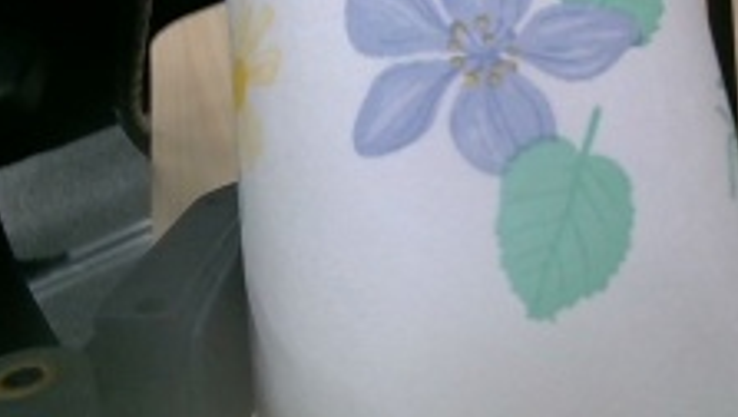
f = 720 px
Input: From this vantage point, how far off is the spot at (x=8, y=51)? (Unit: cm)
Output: 37.3 cm
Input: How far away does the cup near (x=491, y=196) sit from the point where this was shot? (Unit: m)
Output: 0.052 m
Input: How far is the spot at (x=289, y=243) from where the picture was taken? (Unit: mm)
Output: 59 mm
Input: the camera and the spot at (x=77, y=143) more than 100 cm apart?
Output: yes
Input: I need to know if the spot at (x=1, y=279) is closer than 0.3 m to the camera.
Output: no
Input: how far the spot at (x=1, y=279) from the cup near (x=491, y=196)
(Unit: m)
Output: 0.495 m
